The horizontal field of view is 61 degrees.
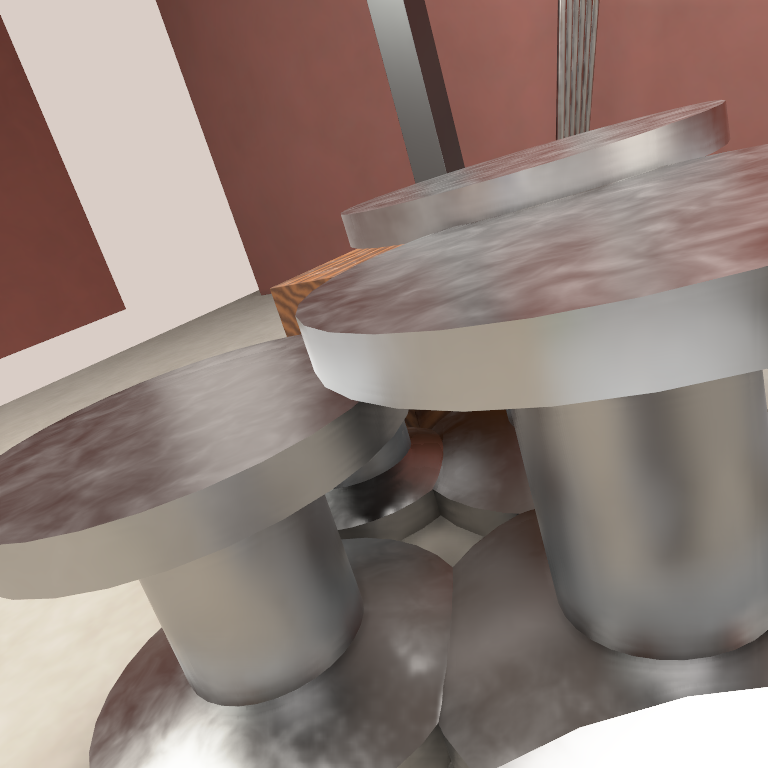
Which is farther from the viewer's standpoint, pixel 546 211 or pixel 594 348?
pixel 546 211

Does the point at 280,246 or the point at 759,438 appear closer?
the point at 759,438

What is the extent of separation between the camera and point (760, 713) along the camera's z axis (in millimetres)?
280

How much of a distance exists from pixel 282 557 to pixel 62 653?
28.25 inches

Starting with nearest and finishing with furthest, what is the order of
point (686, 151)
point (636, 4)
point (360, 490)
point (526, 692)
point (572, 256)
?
point (572, 256) < point (526, 692) < point (686, 151) < point (360, 490) < point (636, 4)

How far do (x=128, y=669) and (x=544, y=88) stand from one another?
3.201 meters

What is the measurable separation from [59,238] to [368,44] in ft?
14.778

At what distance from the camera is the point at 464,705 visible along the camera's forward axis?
2.463ft

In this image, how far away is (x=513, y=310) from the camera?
16.71 inches

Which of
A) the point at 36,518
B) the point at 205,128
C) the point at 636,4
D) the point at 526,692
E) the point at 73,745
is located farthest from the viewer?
the point at 205,128

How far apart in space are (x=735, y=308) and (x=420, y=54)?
2.326 m

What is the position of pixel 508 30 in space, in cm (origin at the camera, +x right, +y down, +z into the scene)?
(62.0, -176.2, 324.7)

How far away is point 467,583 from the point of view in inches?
37.43

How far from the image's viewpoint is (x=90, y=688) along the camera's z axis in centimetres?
109.3

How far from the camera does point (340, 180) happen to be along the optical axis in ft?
13.782

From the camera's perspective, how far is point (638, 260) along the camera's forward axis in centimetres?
45.2

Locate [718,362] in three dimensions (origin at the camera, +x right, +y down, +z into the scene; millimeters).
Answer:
(195, -13, 380)

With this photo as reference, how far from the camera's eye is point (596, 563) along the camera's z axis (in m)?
0.683

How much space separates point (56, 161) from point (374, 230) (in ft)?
22.814

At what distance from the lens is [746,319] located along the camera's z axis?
0.369m

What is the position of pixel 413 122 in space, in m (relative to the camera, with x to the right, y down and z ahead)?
(0.112, -0.997, 2.484)

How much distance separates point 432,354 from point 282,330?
3.138m

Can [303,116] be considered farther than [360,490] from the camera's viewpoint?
Yes
